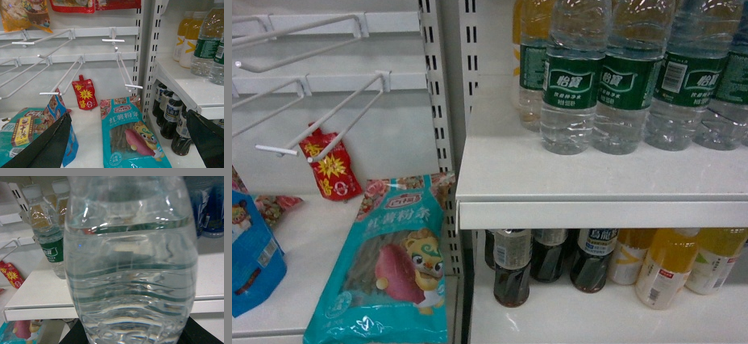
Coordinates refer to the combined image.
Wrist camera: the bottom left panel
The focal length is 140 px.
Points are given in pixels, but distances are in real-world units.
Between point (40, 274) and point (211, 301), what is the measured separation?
44.5cm

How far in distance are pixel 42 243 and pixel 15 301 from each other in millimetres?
168

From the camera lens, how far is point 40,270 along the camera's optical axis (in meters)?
0.439

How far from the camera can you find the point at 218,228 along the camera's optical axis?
409 millimetres

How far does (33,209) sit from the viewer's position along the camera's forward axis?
11.14 inches

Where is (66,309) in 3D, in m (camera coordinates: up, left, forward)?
(-0.104, 0.108, 0.313)

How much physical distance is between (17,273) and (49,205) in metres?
0.595

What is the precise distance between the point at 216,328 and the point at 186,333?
1.934ft

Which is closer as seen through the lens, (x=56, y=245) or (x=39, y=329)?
(x=56, y=245)

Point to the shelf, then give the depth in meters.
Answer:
(39, 298), 0.342 meters

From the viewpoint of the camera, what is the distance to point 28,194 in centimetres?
26.4

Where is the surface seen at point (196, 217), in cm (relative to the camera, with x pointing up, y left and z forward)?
(13.1, -23.7, 39.4)

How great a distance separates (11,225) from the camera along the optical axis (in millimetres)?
567

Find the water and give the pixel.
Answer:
[131, 264]

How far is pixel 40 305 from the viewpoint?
32.6 centimetres

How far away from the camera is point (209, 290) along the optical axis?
0.285 metres

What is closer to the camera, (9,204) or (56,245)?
(56,245)

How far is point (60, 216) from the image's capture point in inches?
11.26
